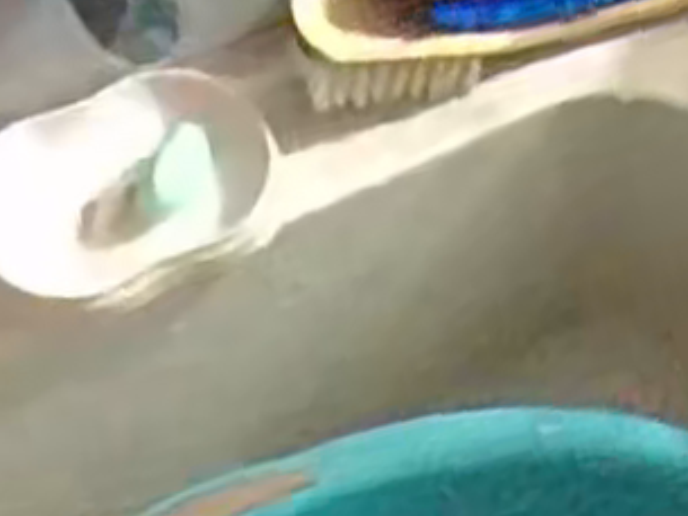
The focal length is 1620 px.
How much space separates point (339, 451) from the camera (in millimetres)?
630

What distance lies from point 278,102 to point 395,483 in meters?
0.155

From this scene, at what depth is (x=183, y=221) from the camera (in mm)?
611

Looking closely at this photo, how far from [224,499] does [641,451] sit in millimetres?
162

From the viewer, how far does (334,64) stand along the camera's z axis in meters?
0.600

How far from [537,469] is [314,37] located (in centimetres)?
18.4

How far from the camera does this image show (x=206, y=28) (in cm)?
65.5

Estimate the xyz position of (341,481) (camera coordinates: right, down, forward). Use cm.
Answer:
(-0.1, 8.6, 62.3)

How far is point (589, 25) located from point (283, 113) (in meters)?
0.125

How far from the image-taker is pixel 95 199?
0.624 meters

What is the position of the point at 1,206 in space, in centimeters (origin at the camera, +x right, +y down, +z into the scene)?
(-12.5, -1.9, 61.2)

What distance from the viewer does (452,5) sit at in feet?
1.990

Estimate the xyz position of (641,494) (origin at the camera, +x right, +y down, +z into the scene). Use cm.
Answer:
(11.3, 9.0, 60.4)

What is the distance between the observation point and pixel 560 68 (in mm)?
640

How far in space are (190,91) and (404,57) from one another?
0.286ft

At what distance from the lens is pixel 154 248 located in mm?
606

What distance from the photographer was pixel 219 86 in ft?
2.092

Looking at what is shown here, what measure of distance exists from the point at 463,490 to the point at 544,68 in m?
0.169
